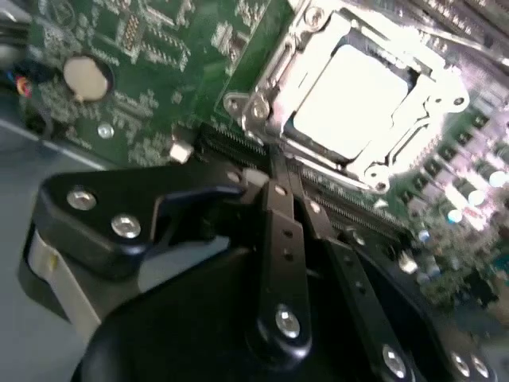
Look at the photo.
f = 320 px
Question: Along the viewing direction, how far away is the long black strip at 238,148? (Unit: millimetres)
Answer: Depth: 167 mm.

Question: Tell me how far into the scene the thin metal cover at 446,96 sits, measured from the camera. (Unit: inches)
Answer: It's about 5.8 in away.

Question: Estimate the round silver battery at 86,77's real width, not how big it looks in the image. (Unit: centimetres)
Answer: Around 2.2 cm, I'd say.

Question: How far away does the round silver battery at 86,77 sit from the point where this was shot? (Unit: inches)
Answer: Roughly 5.8 in from the viewpoint.

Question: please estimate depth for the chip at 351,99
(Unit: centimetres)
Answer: Looks like 14.5 cm.

